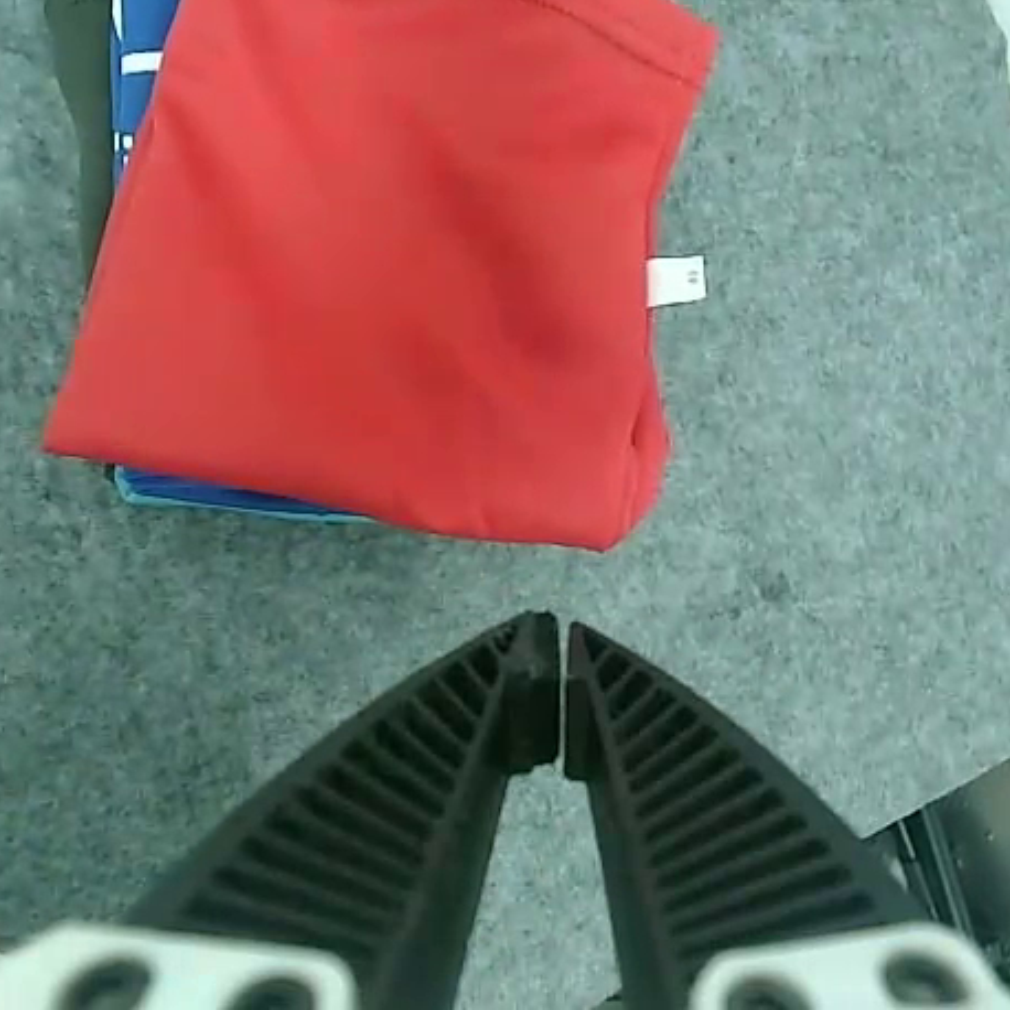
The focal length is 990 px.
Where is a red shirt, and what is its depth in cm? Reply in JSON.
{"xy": [387, 241], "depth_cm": 25.6}
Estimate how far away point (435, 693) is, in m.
0.117
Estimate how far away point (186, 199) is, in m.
0.244
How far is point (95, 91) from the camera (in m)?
0.286
